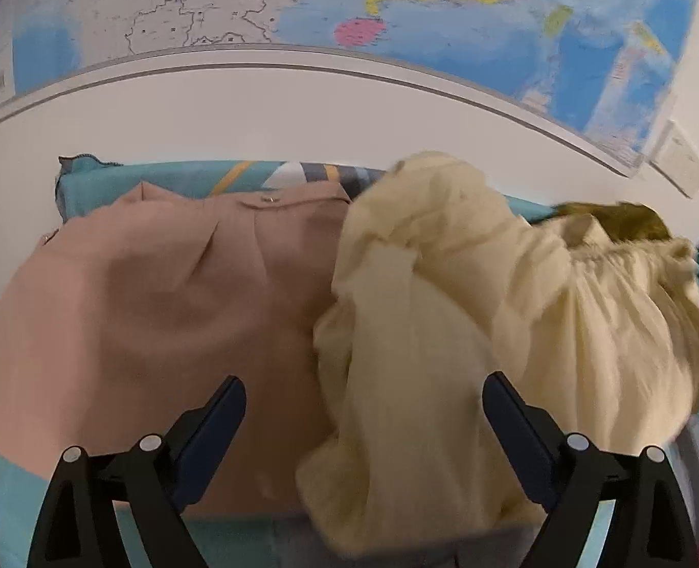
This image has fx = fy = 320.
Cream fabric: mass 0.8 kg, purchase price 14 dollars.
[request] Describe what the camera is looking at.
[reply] Two crumpled pieces of fabric, one dusty pink and one cream, lie side by side on a mostly blue-green patterned cloth. Behind them is a pale wall with a colourful map on it. Two dark gripper fingers reach in from the bottom of the view.
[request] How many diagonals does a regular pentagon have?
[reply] A regular pentagon has five diagonals.
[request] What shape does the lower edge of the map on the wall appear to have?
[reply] It appears as a curved line, arching up and sloping down towards the right.
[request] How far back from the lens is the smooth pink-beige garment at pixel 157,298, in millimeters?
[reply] 155 millimetres
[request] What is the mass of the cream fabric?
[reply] 0.8 kg
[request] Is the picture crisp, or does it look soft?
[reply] It looks rather soft, with the fabric somewhat blurred.
